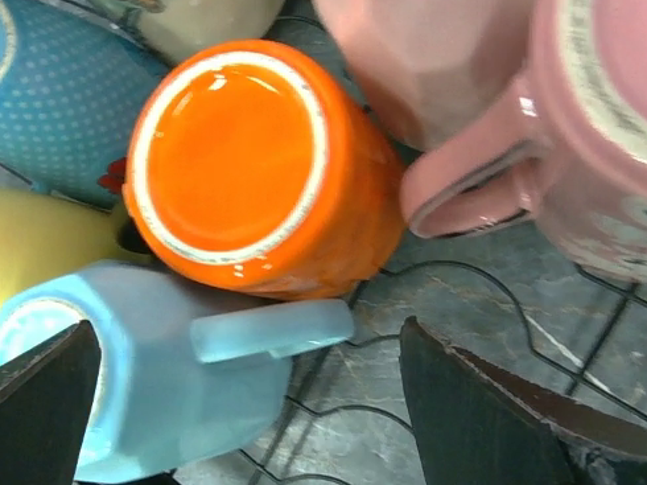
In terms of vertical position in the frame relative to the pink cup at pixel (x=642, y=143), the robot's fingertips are further down.
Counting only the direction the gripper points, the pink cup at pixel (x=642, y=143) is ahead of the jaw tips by 0.007 m.
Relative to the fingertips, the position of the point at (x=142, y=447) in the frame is lower.
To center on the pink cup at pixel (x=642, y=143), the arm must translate right.
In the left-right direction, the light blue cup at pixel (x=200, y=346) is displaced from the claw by 0.016 m left.
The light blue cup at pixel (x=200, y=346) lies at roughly 0.185 m from the camera.
